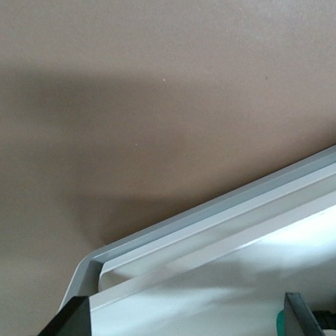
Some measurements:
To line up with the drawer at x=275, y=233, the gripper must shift right.
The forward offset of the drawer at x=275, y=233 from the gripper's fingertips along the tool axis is 0.7 cm.
